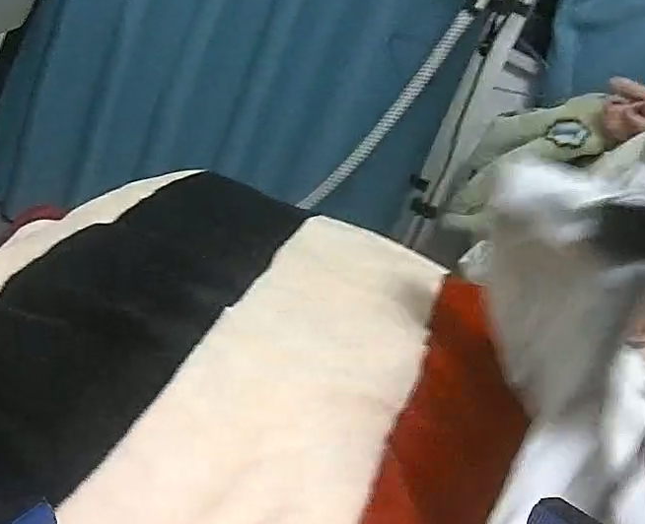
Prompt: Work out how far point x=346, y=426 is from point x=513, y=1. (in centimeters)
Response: 107.7cm.

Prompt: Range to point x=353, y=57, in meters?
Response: 1.574m.

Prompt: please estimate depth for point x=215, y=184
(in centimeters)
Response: 56.7cm.

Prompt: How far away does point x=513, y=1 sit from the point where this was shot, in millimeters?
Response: 1237mm.

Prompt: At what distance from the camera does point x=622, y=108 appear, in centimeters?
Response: 124.9cm.

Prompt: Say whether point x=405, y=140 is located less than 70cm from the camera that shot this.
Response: No.

